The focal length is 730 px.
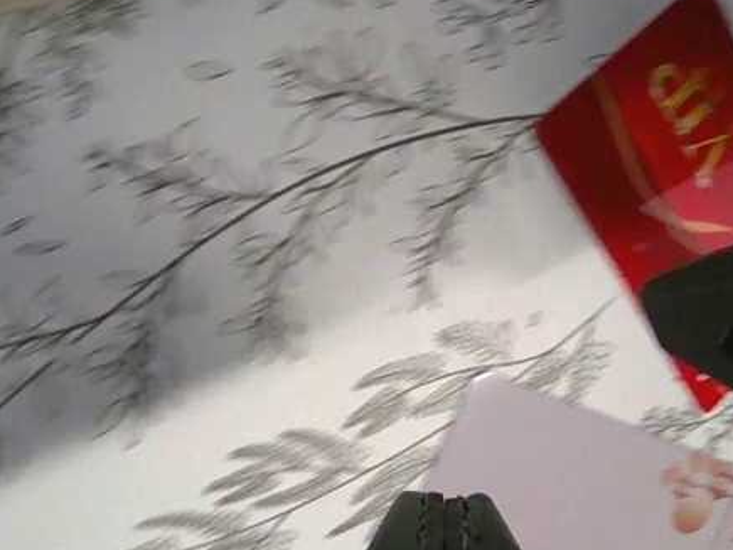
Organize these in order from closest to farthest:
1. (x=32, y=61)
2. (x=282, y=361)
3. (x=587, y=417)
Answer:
(x=32, y=61)
(x=282, y=361)
(x=587, y=417)

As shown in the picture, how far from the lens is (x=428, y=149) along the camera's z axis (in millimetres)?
133

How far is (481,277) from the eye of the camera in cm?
14.1

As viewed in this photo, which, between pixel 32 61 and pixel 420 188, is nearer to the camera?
pixel 32 61

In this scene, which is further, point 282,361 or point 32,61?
point 282,361

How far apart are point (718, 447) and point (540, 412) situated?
5.5 cm

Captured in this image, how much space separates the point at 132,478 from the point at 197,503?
0.040 ft

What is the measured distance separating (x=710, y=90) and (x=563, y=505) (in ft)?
0.32

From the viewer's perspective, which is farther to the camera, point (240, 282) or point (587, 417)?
point (587, 417)

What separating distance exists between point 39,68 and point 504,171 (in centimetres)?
8.0

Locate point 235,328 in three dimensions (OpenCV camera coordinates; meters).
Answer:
(-0.022, 0.009, 0.128)

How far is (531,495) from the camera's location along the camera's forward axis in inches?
6.12

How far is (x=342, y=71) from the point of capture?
125 millimetres

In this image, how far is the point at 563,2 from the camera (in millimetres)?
136

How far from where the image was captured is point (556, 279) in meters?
0.15

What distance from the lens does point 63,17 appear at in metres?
0.11

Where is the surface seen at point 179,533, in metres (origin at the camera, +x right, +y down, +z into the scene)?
(-0.032, 0.045, 0.131)

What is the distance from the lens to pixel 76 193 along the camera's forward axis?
0.12 metres

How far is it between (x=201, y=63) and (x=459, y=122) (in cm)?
4.6

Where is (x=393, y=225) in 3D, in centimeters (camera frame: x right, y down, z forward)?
(0.5, -0.9, 13.3)

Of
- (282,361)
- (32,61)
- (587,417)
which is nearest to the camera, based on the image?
(32,61)

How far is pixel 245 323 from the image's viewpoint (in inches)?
5.04
